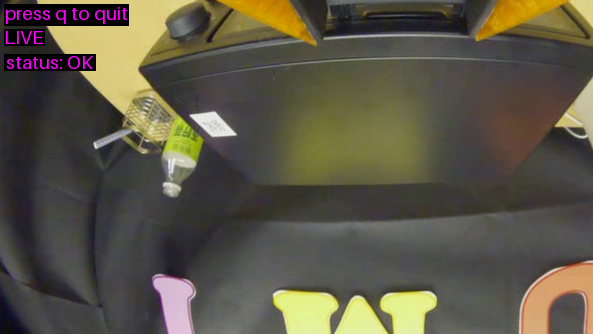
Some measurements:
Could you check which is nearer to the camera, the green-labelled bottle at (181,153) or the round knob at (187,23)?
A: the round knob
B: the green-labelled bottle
A
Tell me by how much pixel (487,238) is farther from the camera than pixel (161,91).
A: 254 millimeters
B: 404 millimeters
A
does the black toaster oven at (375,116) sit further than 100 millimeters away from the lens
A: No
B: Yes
B
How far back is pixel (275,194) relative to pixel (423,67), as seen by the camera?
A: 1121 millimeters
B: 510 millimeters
B
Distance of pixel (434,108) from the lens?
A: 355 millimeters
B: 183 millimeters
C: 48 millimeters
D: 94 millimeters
B
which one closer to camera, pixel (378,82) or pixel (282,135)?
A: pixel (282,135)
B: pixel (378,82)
B
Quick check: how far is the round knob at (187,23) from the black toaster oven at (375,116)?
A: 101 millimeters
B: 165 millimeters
B
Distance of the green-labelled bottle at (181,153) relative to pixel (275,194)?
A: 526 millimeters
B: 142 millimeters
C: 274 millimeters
C
